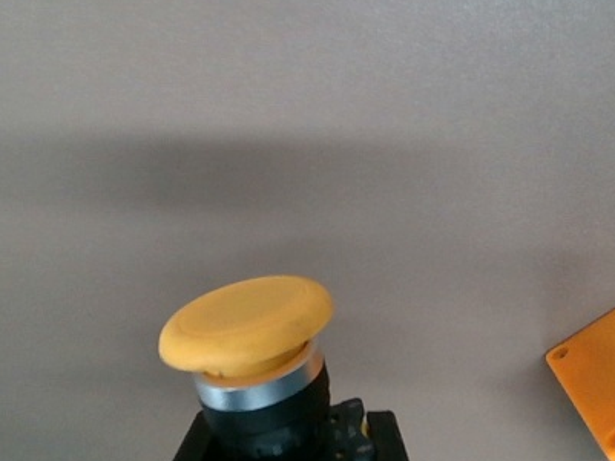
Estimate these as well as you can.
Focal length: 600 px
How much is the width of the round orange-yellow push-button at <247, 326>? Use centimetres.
4.0 centimetres
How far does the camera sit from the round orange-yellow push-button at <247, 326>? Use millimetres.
126 millimetres
